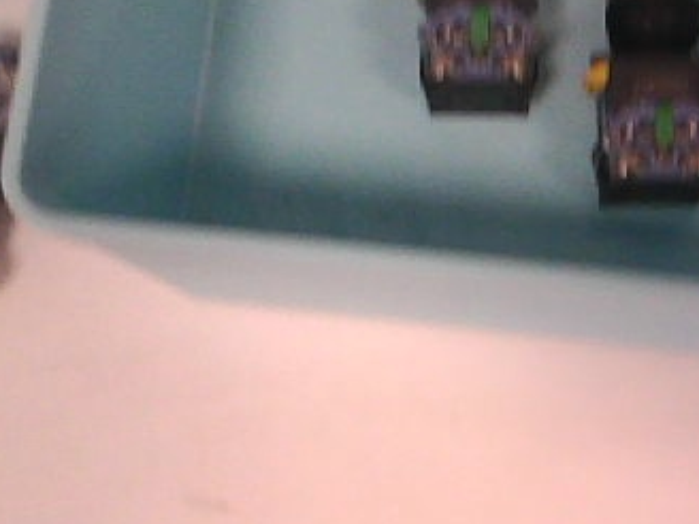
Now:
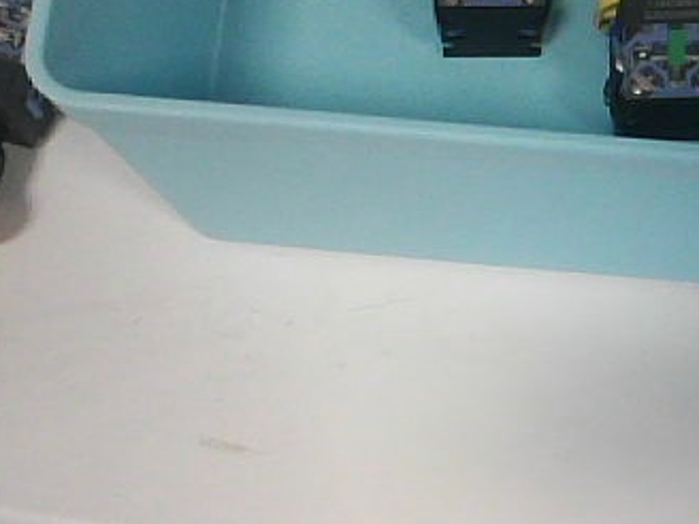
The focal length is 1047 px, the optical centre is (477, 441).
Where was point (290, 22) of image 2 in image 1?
[274, 71]
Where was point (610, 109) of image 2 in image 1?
[596, 176]
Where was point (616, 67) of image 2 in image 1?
[604, 139]
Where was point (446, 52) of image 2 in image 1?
[432, 109]
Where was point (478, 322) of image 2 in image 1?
[460, 385]
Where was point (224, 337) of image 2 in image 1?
[208, 397]
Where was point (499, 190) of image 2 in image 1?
[479, 296]
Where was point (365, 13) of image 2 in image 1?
[350, 63]
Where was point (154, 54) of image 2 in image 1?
[134, 129]
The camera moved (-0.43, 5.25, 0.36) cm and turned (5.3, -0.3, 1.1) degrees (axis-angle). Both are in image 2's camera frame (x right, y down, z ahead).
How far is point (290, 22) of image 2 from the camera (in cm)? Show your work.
In image 1: (274, 71)
Lens distortion: small
With the camera's turn undone = (274, 71) rotated by (-5.3, 0.3, -1.1) degrees = (279, 181)
Shift in y = 181 - 22 = 159 px
Pixels from centre = 181 - 441 = -260 px
Depth = (focal length * move down - pixels from centre * move ahead) / shift = (1047 * 5.25 - (-260) * 0.36) / 159 = (5496.75 - (-93.6)) / 159 = 5590.35 / 159 = 35.2 cm
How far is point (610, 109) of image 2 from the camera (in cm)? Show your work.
In image 1: (596, 176)
Lens distortion: small
With the camera's turn undone = (596, 176) rotated by (-5.3, 0.3, -1.1) degrees = (595, 275)
Shift in y = 275 - 109 = 166 px
Pixels from centre = 275 - 441 = -166 px
Depth = (focal length * move down - pixels from centre * move ahead) / shift = (1047 * 5.25 - (-166) * 0.36) / 166 = (5496.75 - (-59.76)) / 166 = 5556.51 / 166 = 33.5 cm
